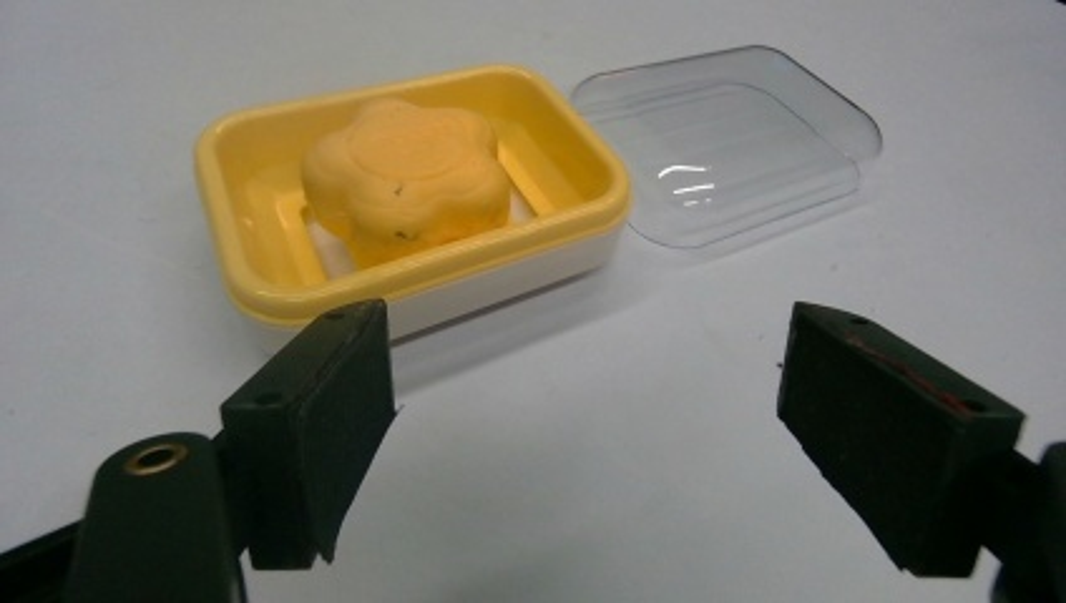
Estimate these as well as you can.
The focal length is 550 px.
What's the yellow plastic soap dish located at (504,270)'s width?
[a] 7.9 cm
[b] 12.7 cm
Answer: b
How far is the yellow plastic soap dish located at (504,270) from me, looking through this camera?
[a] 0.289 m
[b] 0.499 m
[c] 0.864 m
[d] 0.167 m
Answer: d
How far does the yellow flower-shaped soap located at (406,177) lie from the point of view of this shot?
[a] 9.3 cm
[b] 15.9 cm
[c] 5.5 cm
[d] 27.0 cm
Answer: b
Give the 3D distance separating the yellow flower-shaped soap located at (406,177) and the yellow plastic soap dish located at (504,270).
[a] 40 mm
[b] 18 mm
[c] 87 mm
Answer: a
